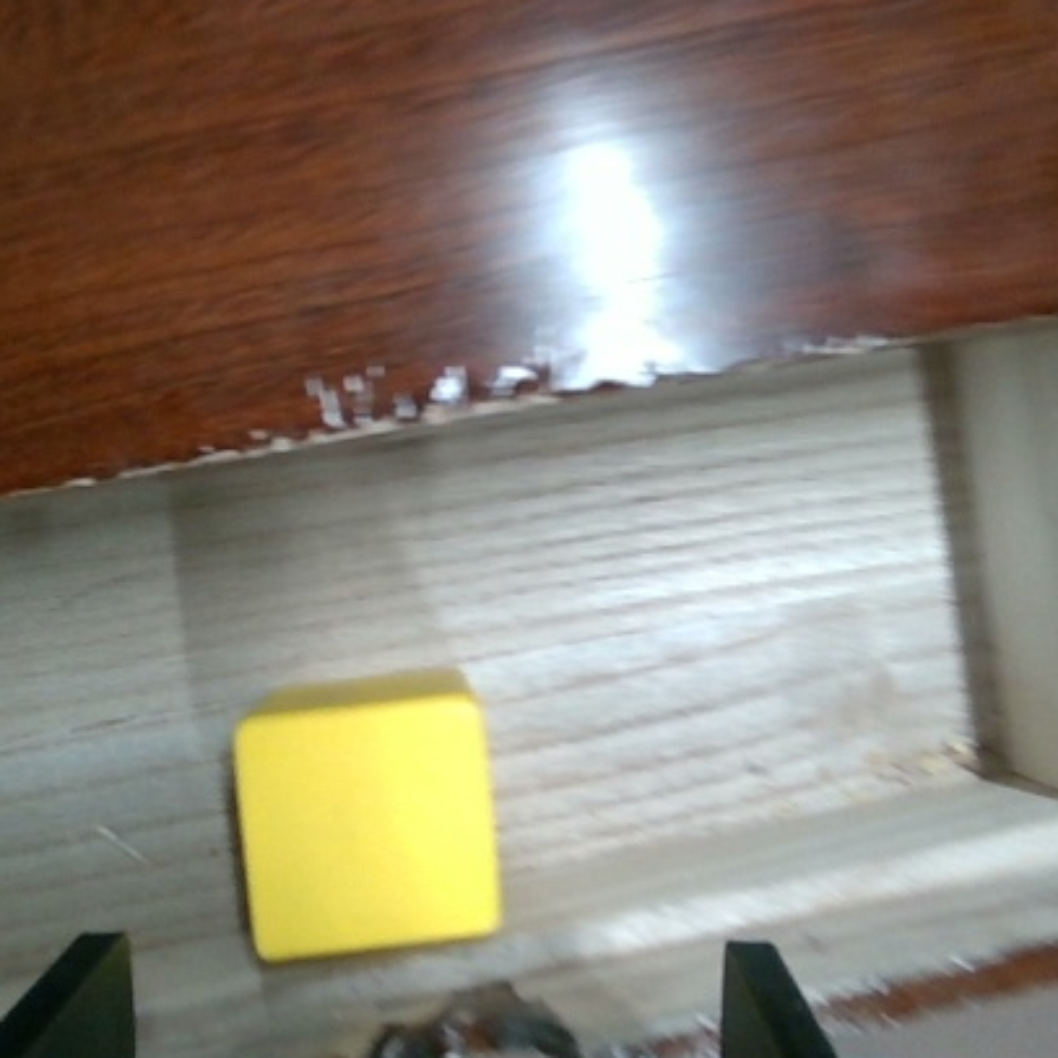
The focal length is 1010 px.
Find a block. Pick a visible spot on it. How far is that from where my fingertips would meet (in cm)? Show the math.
Where the fingertips would meet: at (436, 965), depth ~ 16.4 cm
Block: at (365, 817), depth ~ 19.8 cm
Forward = object depth - fingertip depth = 19.8 - 16.4 = 3.4 cm
Right of the fingertips ~ -1.6 cm
Down from the fingertips ~ -1.7 cm
Straight-line distance = sqrt(forward**2 + right**2 + down**2) = sqrt(3.4**2 + (-1.6)**2 + (-1.7)**2) = 4.1 cm
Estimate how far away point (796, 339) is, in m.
0.171
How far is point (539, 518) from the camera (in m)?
0.250
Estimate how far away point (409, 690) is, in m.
0.212
